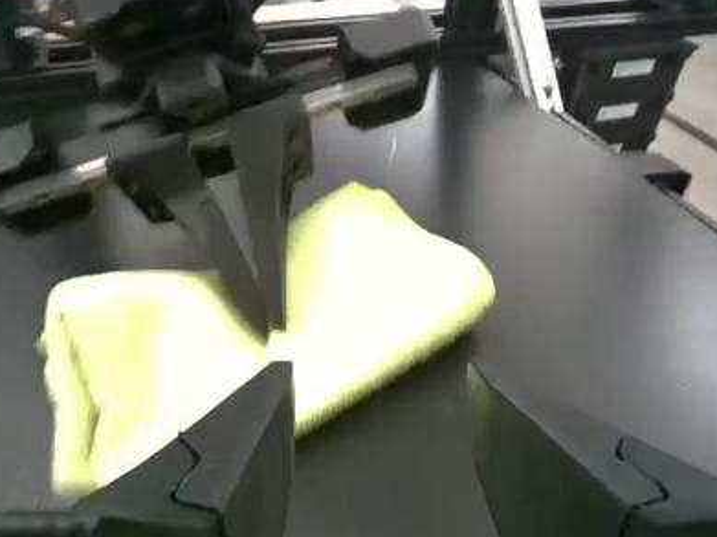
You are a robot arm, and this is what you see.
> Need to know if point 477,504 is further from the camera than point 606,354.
No
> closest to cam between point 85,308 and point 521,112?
Point 85,308
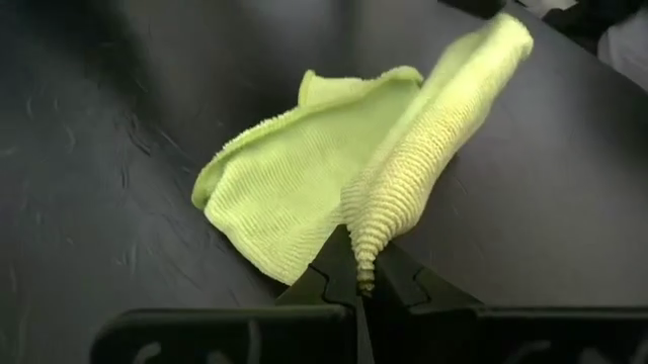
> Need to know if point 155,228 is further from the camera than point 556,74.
No
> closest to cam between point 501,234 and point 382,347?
Point 382,347
